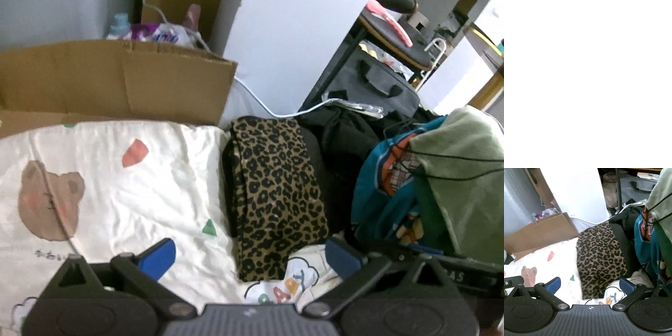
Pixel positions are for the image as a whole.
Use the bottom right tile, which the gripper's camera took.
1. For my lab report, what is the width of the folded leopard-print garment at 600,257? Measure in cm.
19.9cm
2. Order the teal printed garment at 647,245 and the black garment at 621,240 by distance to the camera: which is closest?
the teal printed garment
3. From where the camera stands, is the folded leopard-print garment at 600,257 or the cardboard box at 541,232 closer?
the folded leopard-print garment
